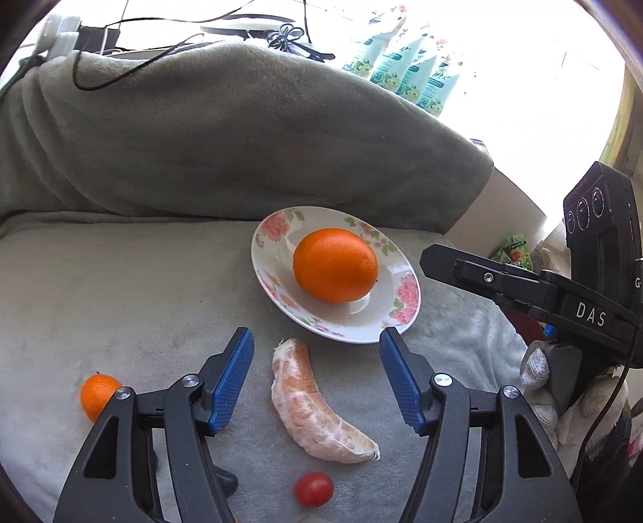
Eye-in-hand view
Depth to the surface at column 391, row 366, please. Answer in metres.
0.096

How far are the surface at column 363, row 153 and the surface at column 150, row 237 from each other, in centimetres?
25.6

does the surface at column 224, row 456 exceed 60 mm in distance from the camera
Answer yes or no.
yes

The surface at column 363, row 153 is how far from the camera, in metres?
0.267

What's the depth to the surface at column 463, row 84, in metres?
0.883

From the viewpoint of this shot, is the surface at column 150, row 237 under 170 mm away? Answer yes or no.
no

